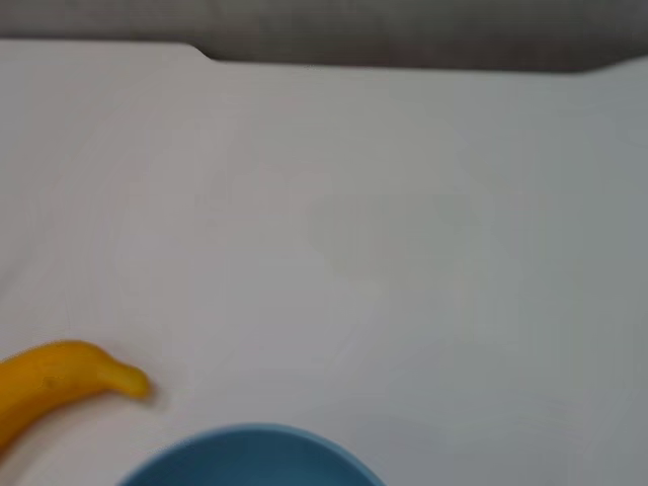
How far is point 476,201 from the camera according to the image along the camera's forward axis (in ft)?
1.294

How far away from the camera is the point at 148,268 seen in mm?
399

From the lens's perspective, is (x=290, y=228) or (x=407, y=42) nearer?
(x=290, y=228)

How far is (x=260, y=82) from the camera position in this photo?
50.8cm

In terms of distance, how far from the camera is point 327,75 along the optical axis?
19.65 inches

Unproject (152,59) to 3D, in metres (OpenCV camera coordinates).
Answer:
(-0.162, -0.168, 0.560)

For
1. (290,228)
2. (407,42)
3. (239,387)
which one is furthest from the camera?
(407,42)

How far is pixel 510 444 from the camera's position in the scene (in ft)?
0.994

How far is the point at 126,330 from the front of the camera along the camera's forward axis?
0.372 metres

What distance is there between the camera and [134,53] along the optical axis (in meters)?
0.572

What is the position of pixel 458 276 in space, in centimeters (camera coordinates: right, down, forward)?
(7.5, 1.9, 36.4)

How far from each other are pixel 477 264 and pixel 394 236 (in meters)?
0.054

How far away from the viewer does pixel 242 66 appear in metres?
0.529

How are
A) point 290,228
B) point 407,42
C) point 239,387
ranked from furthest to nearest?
point 407,42 > point 290,228 > point 239,387

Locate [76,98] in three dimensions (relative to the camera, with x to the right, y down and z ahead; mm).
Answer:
(-220, -126, 536)

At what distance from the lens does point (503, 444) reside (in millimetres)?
303

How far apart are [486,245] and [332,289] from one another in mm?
98

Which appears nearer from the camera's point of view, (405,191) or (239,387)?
(239,387)

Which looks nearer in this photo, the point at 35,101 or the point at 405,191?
the point at 405,191

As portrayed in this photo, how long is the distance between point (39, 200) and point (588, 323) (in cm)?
38.1

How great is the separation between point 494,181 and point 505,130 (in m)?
0.047

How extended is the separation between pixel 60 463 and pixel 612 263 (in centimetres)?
32.2

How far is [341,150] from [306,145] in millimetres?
28
